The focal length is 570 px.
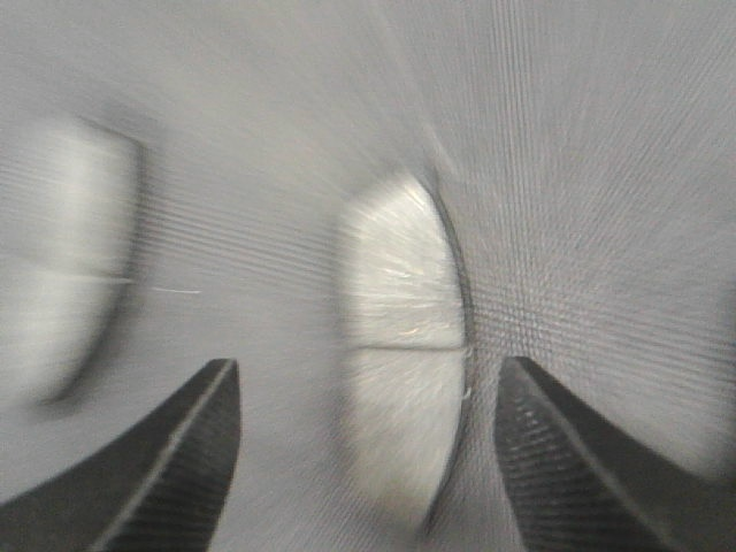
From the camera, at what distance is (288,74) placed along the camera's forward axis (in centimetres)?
20.9

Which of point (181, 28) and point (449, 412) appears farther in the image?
point (181, 28)

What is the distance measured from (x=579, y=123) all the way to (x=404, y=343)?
9.2cm

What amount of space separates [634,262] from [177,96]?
0.173 metres

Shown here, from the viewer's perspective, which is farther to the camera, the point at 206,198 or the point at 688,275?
the point at 206,198

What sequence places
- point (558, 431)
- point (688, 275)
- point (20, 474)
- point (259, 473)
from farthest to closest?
point (20, 474) → point (259, 473) → point (688, 275) → point (558, 431)

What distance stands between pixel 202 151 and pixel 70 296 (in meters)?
0.081

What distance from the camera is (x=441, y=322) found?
0.631ft

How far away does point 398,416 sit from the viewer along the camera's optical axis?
196mm

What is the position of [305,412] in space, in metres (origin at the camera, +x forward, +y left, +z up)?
(0.205, 0.022, -0.056)

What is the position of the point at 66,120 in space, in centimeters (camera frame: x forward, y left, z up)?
(23.3, 12.2, 5.5)

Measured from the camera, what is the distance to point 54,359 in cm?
23.2

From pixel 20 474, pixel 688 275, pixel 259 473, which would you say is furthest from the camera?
pixel 20 474

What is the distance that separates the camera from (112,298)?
22.5cm

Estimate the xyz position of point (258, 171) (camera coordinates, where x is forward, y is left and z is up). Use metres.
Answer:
(0.211, 0.041, 0.031)

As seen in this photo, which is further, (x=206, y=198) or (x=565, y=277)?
(x=206, y=198)

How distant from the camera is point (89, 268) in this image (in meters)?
0.228

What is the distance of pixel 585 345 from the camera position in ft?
0.597

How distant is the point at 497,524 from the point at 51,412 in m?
0.178

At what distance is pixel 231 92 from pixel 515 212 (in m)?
0.113

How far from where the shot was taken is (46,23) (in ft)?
0.776

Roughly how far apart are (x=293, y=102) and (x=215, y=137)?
0.033 meters

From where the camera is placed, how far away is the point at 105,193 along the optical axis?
0.745 ft
